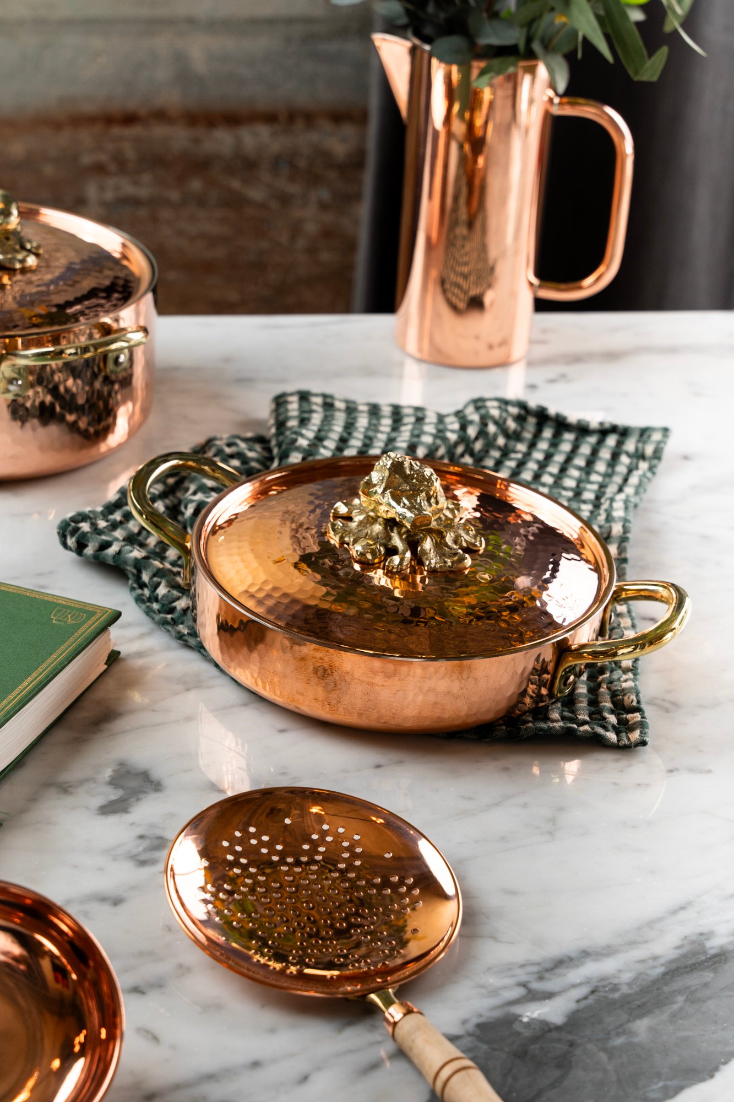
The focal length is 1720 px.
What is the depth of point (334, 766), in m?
0.922
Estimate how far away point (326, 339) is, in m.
1.445
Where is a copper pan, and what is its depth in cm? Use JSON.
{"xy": [397, 594], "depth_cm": 93.5}
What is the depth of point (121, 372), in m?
1.130
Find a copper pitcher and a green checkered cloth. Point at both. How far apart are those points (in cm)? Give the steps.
Copper pitcher: pixel (482, 203), depth ~ 130.3 cm
Green checkered cloth: pixel (411, 430), depth ~ 121.3 cm
Offset in the image plane ~ 18.7 cm
Depth offset = 130.3 - 121.3 = 9.0 cm
Total distance = sqrt(offset in the image plane**2 + depth offset**2) = sqrt(18.7**2 + 9.0**2) = 20.8 cm
